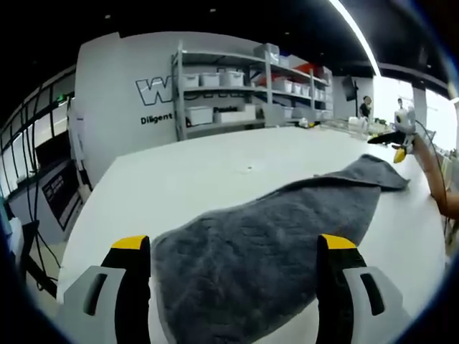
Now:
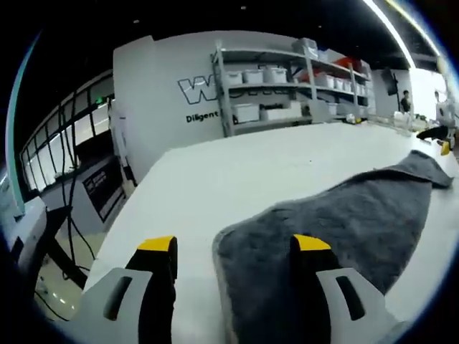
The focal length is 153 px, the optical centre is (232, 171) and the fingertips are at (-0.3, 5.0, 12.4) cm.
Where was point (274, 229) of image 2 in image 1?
[200, 237]
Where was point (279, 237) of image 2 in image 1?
[205, 244]
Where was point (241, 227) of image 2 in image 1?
[173, 234]
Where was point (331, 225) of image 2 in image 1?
[254, 234]
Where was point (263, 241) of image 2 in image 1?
[191, 247]
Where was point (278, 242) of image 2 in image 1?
[204, 249]
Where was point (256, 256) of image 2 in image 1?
[184, 260]
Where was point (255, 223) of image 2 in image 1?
[185, 231]
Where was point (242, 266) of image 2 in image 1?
[172, 268]
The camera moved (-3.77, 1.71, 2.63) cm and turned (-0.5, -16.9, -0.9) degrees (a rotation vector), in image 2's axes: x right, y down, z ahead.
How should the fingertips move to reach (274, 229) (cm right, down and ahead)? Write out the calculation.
In image 1: (200, 237)
Lens distortion: too large to triangulate
Estimated depth ≈ 16.9 cm
Right of the camera ≈ 5.0 cm
Down from the camera ≈ 7.0 cm
Offset = (right, down, depth) - fingertips = (5.0, 7.0, 16.9) - (-0.3, 5.0, 12.4) = (5.3, 2.0, 4.5) cm
Between the fingers? no
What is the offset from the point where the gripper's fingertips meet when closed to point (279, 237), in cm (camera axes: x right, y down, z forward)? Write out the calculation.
In image 1: (205, 244)
Lens distortion: too large to triangulate
Estimated depth ≈ 15.6 cm
Right of the camera ≈ 5.3 cm
Down from the camera ≈ 7.5 cm
Offset = (right, down, depth) - fingertips = (5.3, 7.5, 15.6) - (-0.3, 5.0, 12.4) = (5.6, 2.5, 3.2) cm
Between the fingers? no
